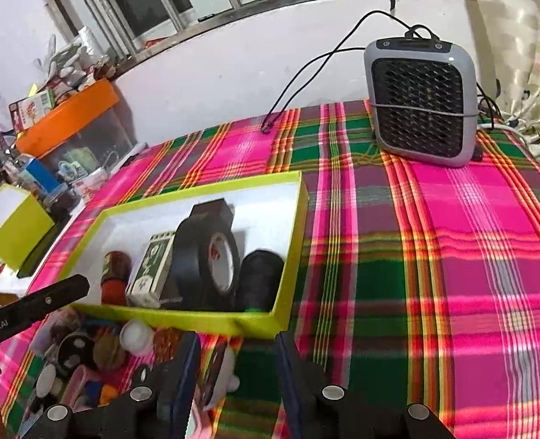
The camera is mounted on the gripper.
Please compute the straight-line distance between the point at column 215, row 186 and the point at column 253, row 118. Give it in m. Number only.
0.274
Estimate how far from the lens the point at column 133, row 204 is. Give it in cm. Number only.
33.4
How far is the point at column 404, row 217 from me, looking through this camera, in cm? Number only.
23.1
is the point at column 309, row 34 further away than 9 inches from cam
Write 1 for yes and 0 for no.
1
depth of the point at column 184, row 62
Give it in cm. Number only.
56.9
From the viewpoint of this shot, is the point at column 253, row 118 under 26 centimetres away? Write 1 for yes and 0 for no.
0
